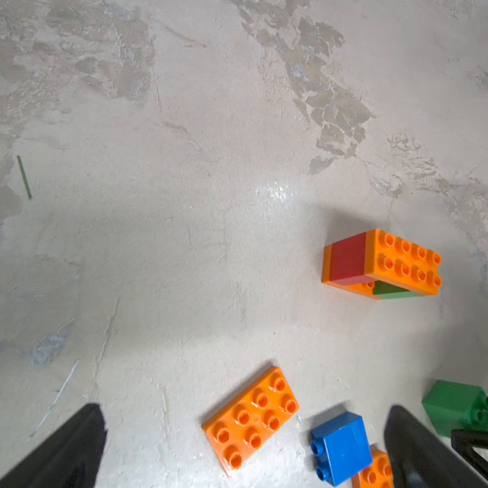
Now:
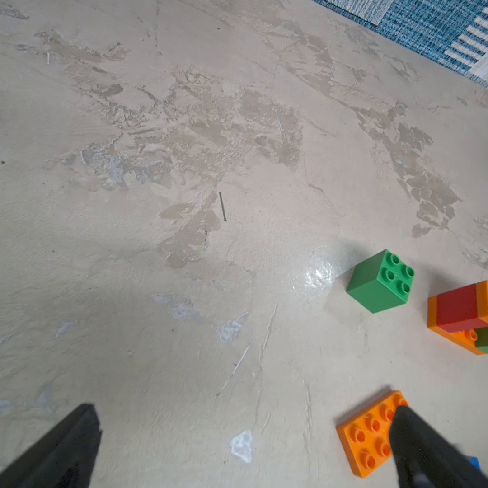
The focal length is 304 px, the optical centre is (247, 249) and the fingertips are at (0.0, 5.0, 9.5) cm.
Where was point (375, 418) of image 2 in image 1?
[244, 409]
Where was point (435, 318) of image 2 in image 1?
[328, 273]
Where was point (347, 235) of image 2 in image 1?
[222, 187]
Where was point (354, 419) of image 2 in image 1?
[222, 414]
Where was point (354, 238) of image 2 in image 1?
[230, 189]
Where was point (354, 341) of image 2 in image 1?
[227, 320]
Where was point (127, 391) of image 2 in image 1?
out of view
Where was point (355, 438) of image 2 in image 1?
[218, 438]
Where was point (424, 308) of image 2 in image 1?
[318, 261]
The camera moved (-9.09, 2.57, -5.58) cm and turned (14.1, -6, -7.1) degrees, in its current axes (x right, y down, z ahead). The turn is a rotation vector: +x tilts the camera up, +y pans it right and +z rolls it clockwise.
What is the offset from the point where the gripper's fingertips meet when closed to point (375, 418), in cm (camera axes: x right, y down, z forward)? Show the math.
Same point in image 1: (244, 409)
Lens distortion: small
With the camera's turn undone = (244, 409) rotated by (-14.1, 6, 7.1) degrees = (250, 522)
Disparity in x = 250 - 375 = -125 px
Pixels from centre = 250 - 247 = 3 px
Depth = (focal length * move right - pixels from centre * move ahead) / disparity = (304 * (-9.09) - 3 * (-5.58)) / (-125) = (-2763.36 - (-16.74)) / (-125) = -2746.62 / (-125) = 22.0 cm
Right of the camera ≈ 9.3 cm
Down from the camera ≈ 11.5 cm
Offset = (right, down, depth) - fingertips = (9.3, 11.5, 22.0) - (0.0, 5.0, 9.5) = (9.3, 6.5, 12.5) cm
Between the fingers? no
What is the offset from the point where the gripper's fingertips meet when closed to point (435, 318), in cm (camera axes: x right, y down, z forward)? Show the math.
Same point in image 1: (328, 273)
Lens distortion: small
With the camera's turn undone = (328, 273) rotated by (-14.1, 6, 7.1) degrees = (360, 367)
Disparity in x = 360 - 435 = -75 px
Pixels from centre = 360 - 247 = 113 px
Depth = (focal length * move right - pixels from centre * move ahead) / disparity = (304 * (-9.09) - 113 * (-5.58)) / (-75) = (-2763.36 - (-630.54)) / (-75) = -2132.82 / (-75) = 28.4 cm
Right of the camera ≈ 17.7 cm
Down from the camera ≈ 6.1 cm
Offset = (right, down, depth) - fingertips = (17.7, 6.1, 28.4) - (0.0, 5.0, 9.5) = (17.7, 1.1, 18.9) cm
Between the fingers? no
